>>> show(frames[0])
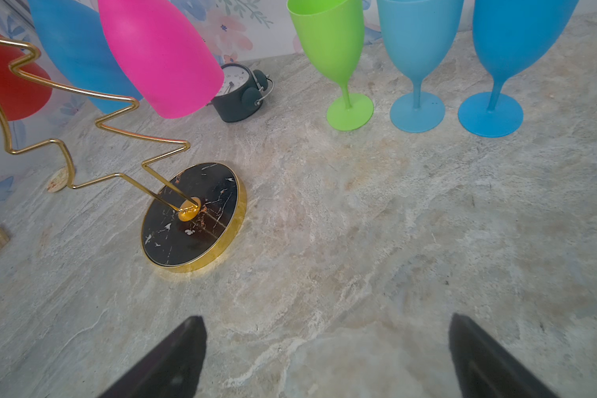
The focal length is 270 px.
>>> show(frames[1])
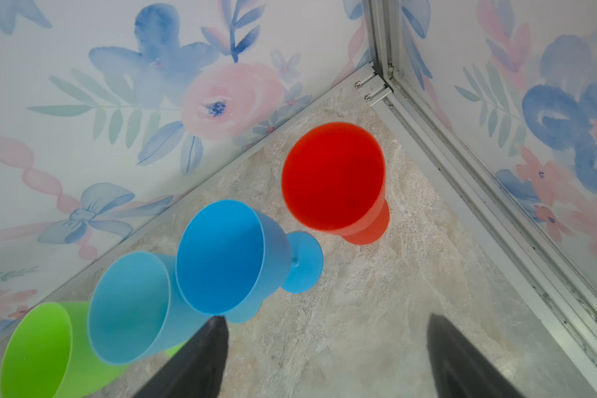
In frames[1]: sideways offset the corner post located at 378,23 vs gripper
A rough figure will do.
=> right by 3 in
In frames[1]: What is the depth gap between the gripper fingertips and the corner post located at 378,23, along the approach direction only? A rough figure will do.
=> 14 in
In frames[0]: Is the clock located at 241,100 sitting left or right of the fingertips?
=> left
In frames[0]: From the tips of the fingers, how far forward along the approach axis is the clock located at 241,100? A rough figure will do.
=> 16 in
